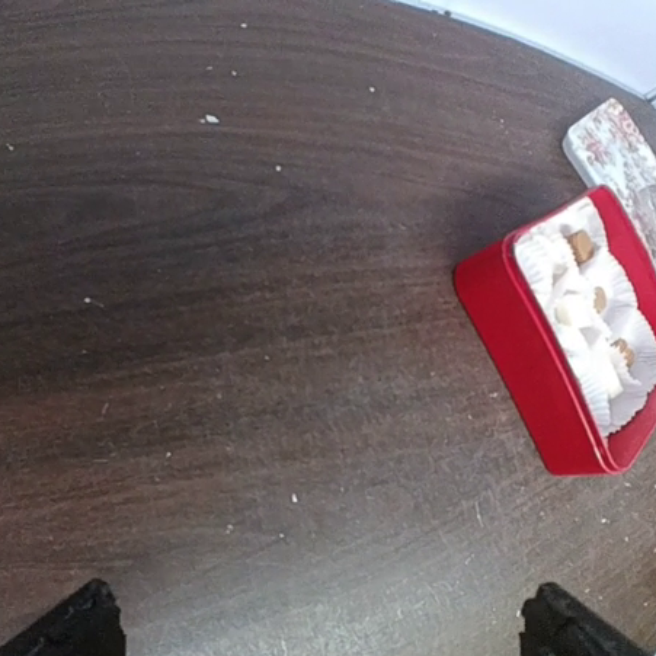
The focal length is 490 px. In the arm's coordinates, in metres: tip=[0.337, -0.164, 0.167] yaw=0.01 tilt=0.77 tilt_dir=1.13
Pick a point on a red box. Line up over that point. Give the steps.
Red box: at (514, 328)
Going straight down, the gripper lands at: (202, 539)
Gap right in the picture ≈ 0.184 m
Gap up in the picture ≈ 0.126 m
Picture right, in the arm's axes = (cos(yaw), sin(yaw)) = (cos(0.01), sin(0.01)) = (1.000, 0.010)
Picture up, in the arm's axes = (-sin(yaw), cos(yaw)) = (-0.010, 1.000)
Move = gap right × picture right + gap up × picture up = 0.184 × (1.000, 0.010) + 0.126 × (-0.010, 1.000) = (0.183, 0.128) m
Goal = tip + move = (0.337, -0.164) + (0.183, 0.128) = (0.520, -0.036) m
Distance to move = √(0.183² + 0.128²) = 0.223 m
Already lined up (within 0.02 m)? 0.223 ≥ 0.02, so no
